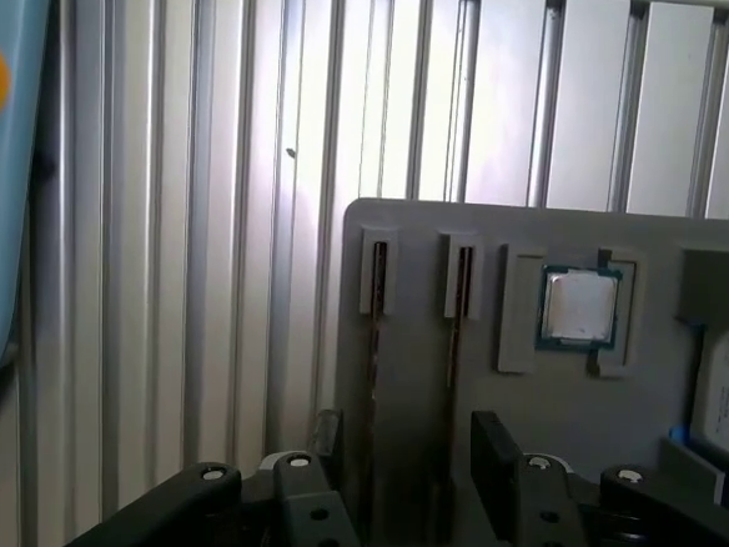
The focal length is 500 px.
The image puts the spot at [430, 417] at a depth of 9.1 in.
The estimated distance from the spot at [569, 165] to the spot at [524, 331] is 3.2 in.
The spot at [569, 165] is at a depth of 9.1 in.
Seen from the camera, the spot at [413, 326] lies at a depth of 9.0 in.
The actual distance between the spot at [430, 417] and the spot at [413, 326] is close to 1.8 in.
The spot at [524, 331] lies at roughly 8.7 in from the camera.
